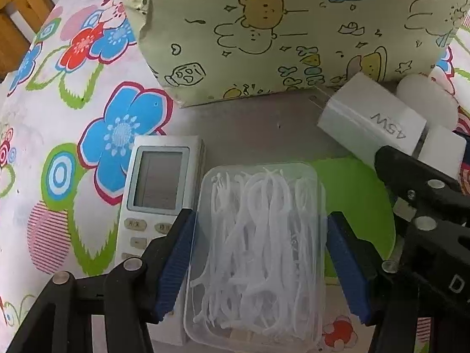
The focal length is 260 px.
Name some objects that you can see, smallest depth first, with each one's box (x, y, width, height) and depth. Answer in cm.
1. white remote control: [115, 135, 89, 210]; 14.0 cm
2. green round object: [310, 157, 86, 120]; 14.3 cm

